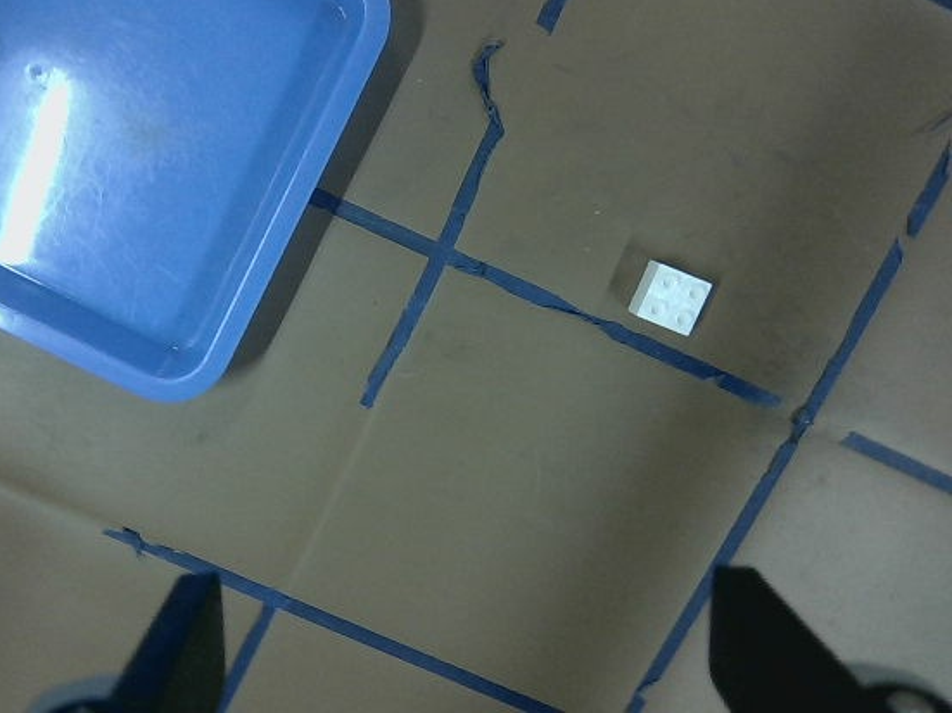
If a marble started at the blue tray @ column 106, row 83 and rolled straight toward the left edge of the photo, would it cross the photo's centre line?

no

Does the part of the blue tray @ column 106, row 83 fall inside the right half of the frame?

no

